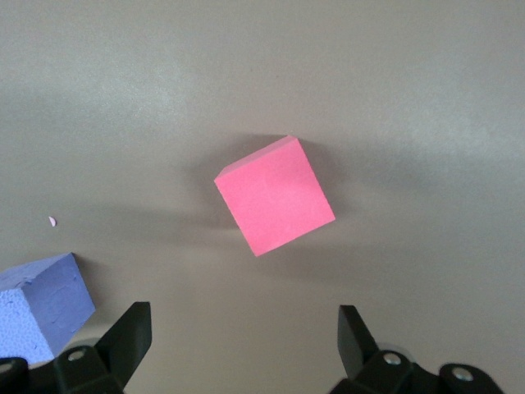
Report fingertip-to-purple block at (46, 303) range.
roughly 16.8 cm

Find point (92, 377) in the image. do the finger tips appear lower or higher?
higher

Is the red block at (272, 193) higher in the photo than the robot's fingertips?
yes

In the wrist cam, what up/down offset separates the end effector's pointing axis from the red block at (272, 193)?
6.3 cm up

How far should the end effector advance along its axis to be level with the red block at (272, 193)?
roughly 4.6 cm

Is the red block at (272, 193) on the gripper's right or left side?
right

